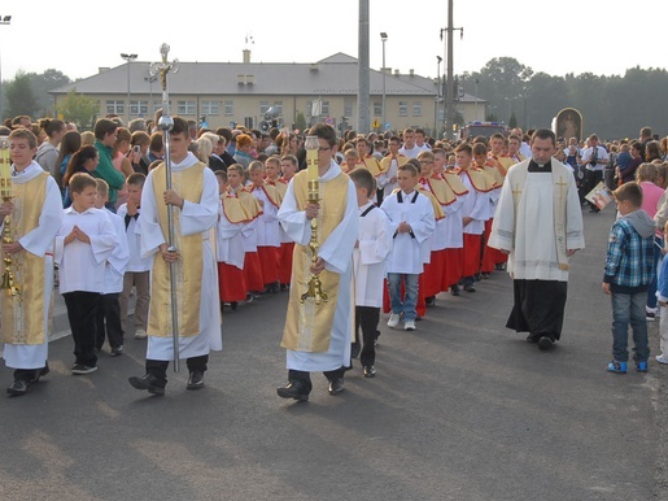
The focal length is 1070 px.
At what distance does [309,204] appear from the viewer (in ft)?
26.7

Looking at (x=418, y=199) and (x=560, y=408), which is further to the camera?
(x=418, y=199)

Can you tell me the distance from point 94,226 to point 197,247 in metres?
1.38

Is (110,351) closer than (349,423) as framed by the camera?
No

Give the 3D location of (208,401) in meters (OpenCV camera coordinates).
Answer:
(-0.97, 1.16, 8.19)

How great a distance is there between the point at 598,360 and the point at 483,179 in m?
5.90

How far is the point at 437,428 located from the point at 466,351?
2.92 m

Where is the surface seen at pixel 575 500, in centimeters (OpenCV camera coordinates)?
(134, 138, 590)

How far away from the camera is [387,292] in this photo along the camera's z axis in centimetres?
1211

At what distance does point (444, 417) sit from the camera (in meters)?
7.70

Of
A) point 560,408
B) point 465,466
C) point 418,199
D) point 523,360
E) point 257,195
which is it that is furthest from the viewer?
point 257,195

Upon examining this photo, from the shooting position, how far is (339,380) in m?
8.57

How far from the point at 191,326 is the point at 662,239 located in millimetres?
5509

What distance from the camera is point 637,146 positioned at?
26.0 meters

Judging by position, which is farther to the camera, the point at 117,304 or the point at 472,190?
the point at 472,190

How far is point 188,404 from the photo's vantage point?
8.12 metres

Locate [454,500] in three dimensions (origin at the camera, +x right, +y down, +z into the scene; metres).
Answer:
(0.67, 1.38, 5.89)

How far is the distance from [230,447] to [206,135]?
22.2 feet

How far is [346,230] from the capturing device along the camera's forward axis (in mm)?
8446

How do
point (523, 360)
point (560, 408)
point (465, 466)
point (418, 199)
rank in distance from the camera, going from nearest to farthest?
1. point (465, 466)
2. point (560, 408)
3. point (523, 360)
4. point (418, 199)

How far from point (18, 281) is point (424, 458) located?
12.6 ft

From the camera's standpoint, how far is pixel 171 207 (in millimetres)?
8543

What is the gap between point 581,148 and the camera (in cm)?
3441
